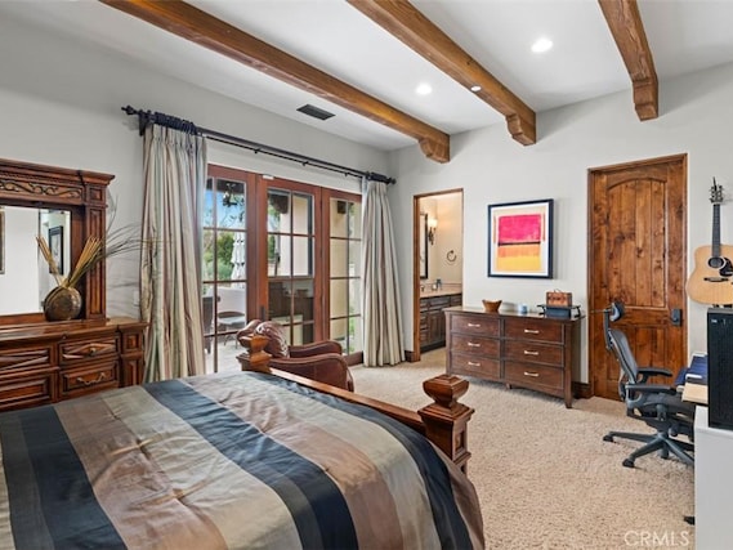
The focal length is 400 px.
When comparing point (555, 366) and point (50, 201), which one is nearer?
point (50, 201)

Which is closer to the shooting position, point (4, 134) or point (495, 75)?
point (4, 134)

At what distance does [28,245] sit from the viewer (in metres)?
2.63

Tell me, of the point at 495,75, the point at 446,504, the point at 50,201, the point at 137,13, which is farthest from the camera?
the point at 495,75

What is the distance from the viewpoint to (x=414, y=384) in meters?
4.40

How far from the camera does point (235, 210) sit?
12.7 ft

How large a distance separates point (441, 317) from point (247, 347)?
459cm

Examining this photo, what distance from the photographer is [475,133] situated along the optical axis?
4716 millimetres

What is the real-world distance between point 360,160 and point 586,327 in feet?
10.8

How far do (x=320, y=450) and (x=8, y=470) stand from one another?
2.71 ft

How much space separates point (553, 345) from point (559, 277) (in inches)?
30.1

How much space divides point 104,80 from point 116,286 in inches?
60.6

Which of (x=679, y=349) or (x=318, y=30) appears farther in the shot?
(x=679, y=349)

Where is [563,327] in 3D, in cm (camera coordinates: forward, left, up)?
(373, -186, -50)

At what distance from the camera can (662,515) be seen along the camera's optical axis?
2047 mm

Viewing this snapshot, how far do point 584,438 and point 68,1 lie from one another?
454 cm

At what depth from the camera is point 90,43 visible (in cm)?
284

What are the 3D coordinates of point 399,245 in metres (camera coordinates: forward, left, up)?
(5.50, -0.47, 0.41)

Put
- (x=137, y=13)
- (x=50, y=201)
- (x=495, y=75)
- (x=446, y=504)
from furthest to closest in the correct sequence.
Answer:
(x=495, y=75) → (x=50, y=201) → (x=137, y=13) → (x=446, y=504)

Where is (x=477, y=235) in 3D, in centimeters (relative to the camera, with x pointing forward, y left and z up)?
(475, -133, 48)

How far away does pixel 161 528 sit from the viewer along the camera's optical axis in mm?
831

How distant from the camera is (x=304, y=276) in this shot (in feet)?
15.2

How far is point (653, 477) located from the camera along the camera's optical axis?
2.41m
